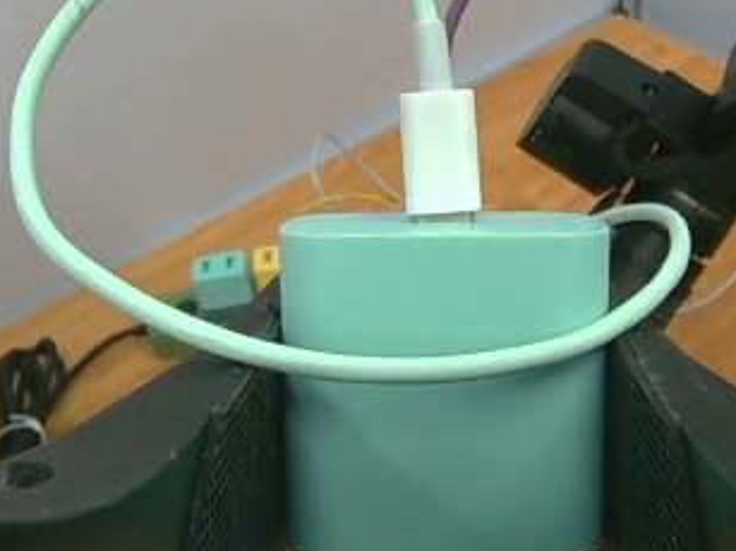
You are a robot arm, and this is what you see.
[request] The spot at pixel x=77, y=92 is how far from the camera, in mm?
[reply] 735 millimeters
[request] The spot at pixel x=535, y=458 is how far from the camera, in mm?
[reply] 112 millimeters
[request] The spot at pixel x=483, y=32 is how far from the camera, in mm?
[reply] 974 millimeters
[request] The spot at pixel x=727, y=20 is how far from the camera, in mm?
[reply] 987 millimeters
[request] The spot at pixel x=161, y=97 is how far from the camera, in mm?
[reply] 783 millimeters
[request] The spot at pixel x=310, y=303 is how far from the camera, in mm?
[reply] 114 millimeters
